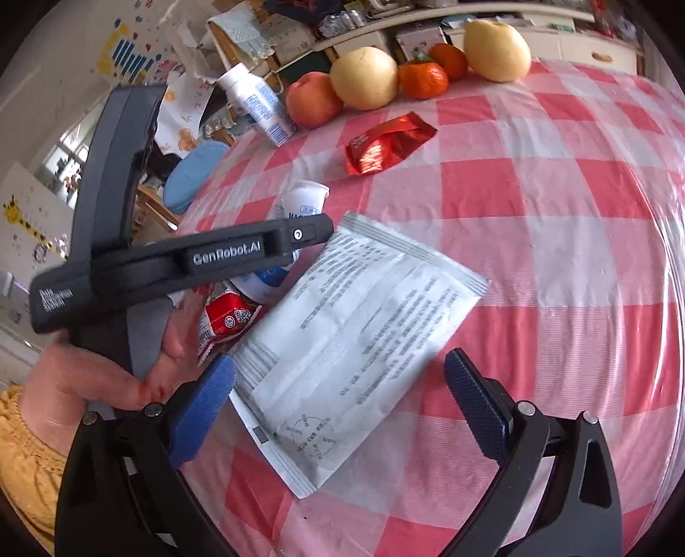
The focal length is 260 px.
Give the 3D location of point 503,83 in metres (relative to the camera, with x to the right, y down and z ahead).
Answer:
(0.185, -0.219, 0.187)

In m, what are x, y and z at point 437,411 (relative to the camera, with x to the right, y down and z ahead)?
(0.047, 0.064, 0.108)

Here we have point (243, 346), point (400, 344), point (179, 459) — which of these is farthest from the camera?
point (243, 346)

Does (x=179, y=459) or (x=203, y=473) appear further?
(x=203, y=473)

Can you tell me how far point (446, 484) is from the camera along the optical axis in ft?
0.287

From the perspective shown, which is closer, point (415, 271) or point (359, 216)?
point (415, 271)

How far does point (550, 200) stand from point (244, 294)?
0.705 feet

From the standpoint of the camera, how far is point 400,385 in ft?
0.397

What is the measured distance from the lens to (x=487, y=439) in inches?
2.58

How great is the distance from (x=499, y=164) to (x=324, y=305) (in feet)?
0.523

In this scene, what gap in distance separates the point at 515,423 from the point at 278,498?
0.468ft

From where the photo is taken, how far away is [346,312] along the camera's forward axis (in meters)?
0.146

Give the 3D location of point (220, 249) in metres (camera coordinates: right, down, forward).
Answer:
(-0.046, -0.012, 0.094)

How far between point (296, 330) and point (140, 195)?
187.6cm

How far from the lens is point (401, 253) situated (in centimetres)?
15.5

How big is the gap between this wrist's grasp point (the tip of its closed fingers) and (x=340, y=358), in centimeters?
1.0

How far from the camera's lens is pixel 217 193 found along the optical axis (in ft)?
1.204

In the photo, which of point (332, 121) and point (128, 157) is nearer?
point (128, 157)

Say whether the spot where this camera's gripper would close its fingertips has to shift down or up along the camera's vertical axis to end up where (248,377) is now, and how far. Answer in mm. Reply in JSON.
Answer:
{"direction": "down", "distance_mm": 25}

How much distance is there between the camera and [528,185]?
13.3cm

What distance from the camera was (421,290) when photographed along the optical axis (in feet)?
0.449

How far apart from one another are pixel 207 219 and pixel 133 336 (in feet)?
0.926

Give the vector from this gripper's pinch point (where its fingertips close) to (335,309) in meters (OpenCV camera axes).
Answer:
(-0.003, -0.019, 0.019)

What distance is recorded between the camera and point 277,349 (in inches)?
5.86

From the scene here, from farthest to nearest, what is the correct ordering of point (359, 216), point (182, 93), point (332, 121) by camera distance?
1. point (182, 93)
2. point (332, 121)
3. point (359, 216)

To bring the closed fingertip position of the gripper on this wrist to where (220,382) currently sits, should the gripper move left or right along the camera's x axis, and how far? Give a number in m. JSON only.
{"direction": "left", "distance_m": 0.051}

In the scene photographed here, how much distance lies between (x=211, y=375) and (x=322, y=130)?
0.307 metres
